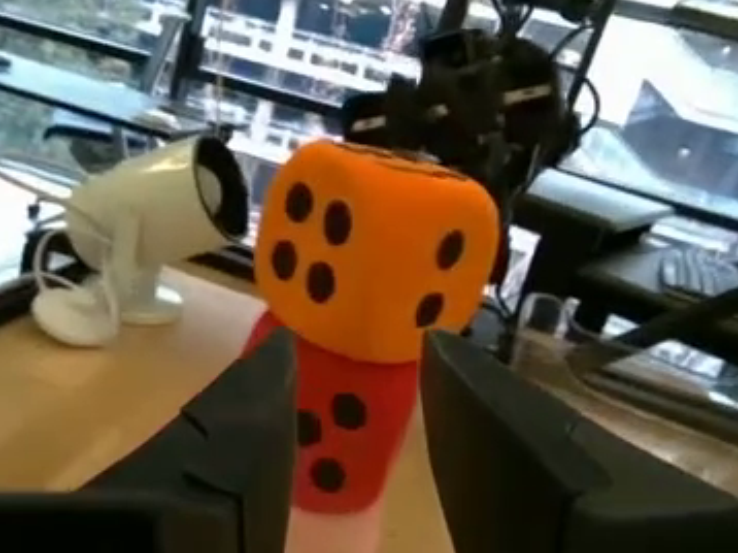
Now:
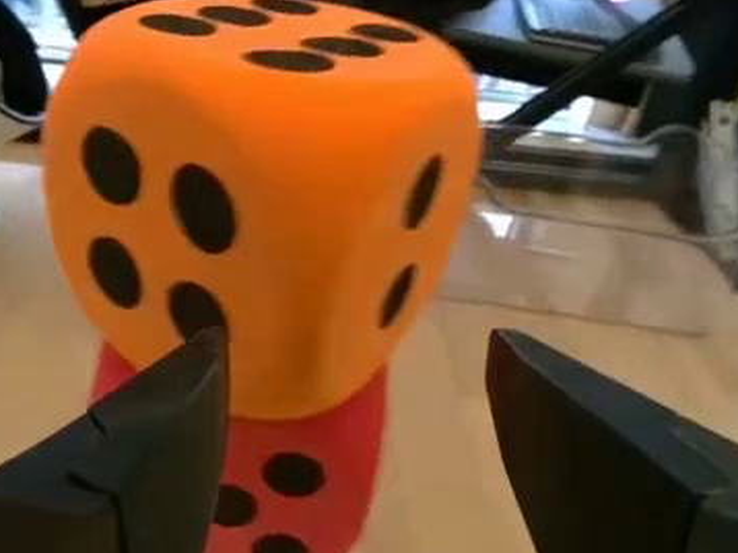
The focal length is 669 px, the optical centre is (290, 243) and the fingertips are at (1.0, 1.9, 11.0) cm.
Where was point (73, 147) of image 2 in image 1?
[285, 194]
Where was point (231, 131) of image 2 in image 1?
[360, 184]
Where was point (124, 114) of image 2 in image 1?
[312, 175]
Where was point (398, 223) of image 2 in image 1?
[433, 262]
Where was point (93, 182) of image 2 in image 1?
[287, 211]
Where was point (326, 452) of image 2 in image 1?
[370, 400]
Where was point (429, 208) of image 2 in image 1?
[455, 263]
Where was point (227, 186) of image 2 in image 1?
[351, 215]
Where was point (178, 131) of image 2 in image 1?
[335, 184]
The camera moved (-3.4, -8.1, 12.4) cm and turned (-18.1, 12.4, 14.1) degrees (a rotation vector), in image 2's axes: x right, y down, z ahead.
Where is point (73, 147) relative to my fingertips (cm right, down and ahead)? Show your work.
In image 1: (285, 194)
Lens distortion: small
With the camera's turn undone = (285, 194) rotated by (18.1, -12.4, -14.1) degrees = (90, -12)
Shift in y = -12 − 147 = -159 px
Pixels from centre = -12 − 243 = -255 px
Depth = (focal length × move down − pixels from centre × move ahead) ÷ shift = (669 × (-8.1) − (-255) × 12.4) ÷ (-159) = (-5418.9 − (-3162)) ÷ (-159) = -2256.9 ÷ (-159) = 14.2 cm
Right of the camera = (x − centre x) × depth ÷ focal length = (73 − 290) × 14.2 ÷ 669 = -4.6 cm
Down from the camera = (y − centre y) × depth ÷ focal length = (147 − 243) × 14.2 ÷ 669 = -2.0 cm
Offset = (right, down, depth) − fingertips = (-4.6, -2.0, 14.2) − (1.0, 1.9, 11.0) = (-5.6, -3.9, 3.2) cm
If I closed now, would that point be between the fingertips? no
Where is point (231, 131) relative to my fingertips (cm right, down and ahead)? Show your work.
In image 1: (360, 184)
Lens distortion: small
With the camera's turn undone = (360, 184) rotated by (18.1, -12.4, -14.1) degrees = (169, -41)
Shift in y = -41 − 131 = -172 px
Pixels from centre = -41 − 243 = -284 px
Depth = (focal length × move down − pixels from centre × move ahead) ÷ shift = (669 × (-8.1) − (-284) × 12.4) ÷ (-172) = (-5418.9 − (-3521.6)) ÷ (-172) = -1897.3 ÷ (-172) = 11.0 cm
Right of the camera = (x − centre x) × depth ÷ focal length = (231 − 290) × 11.0 ÷ 669 = -1.0 cm
Down from the camera = (y − centre y) × depth ÷ focal length = (131 − 243) × 11.0 ÷ 669 = -1.8 cm
Offset = (right, down, depth) − fingertips = (-1.0, -1.8, 11.0) − (1.0, 1.9, 11.0) = (-2.0, -3.7, 0.0) cm
If I closed now, would that point be between the fingertips? no
